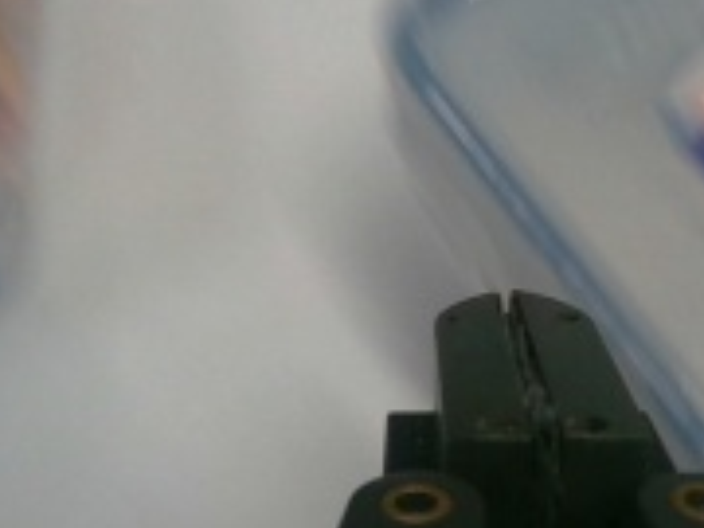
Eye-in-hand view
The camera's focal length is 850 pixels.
[request] Which one is more distant from the lens: the surface at [185, 154] or the surface at [420, 494]? Answer in a sentence.
[reply] Of the surface at [185, 154] and the surface at [420, 494], the one sitting further away is the surface at [185, 154].
[request] Does the surface at [283, 256] fall at a range of less than 0.3 meters from the camera?
[reply] Yes
[request] For this image, is the surface at [154, 95] less than 0.14 meters away from the camera?
[reply] No
